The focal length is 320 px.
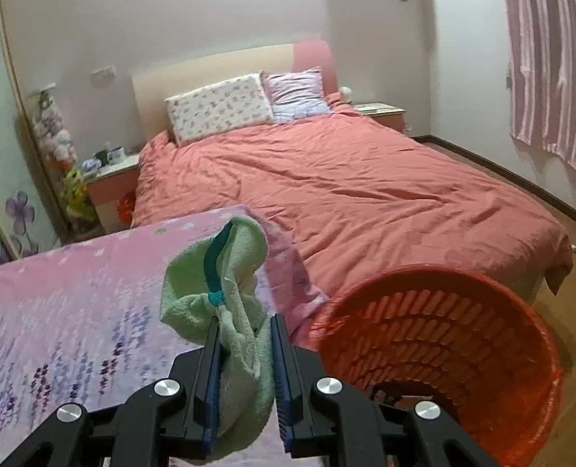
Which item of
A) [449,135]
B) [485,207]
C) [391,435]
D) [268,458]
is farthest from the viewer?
[449,135]

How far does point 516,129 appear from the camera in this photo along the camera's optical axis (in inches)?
75.06

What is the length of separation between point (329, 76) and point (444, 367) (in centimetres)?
230.3

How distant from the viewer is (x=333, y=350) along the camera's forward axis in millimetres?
336

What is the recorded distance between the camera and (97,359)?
0.904ft

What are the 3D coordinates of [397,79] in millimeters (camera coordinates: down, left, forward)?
(-1373, -1008, 2545)

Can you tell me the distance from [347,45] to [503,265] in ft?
7.281

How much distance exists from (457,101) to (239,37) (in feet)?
6.306

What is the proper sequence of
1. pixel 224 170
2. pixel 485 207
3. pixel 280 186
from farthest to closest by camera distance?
pixel 224 170, pixel 280 186, pixel 485 207

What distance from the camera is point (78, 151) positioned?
6.432 ft

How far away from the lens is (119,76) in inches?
72.94

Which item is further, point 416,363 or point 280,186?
point 280,186

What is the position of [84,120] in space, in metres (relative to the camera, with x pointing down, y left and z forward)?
(-0.838, 1.429, 1.891)

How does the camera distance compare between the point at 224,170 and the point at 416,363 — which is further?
the point at 224,170

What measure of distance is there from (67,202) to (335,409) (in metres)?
2.539

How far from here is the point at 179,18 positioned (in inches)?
70.98

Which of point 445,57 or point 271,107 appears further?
point 445,57

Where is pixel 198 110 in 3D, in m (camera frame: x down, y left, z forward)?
(-0.804, 0.557, 1.931)

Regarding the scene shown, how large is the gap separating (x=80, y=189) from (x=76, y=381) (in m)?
2.124

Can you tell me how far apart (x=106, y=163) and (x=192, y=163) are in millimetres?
835

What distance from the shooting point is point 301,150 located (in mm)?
1593

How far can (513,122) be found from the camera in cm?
190.8

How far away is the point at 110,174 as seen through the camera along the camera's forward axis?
1833mm
